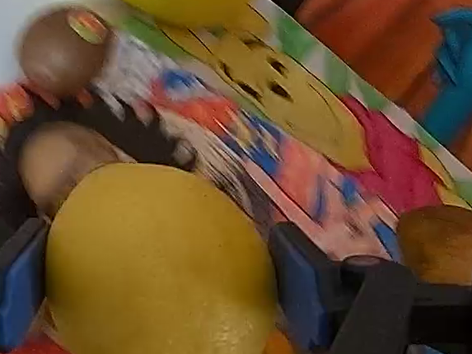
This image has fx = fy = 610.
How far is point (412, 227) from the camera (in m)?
0.228
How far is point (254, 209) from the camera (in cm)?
37.9
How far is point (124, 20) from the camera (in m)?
0.490
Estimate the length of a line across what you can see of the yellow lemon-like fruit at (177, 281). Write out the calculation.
Actual size: about 5.0 cm
Endpoints: (46, 281), (273, 281)
Apparent size = 273 - 46 = 227 px
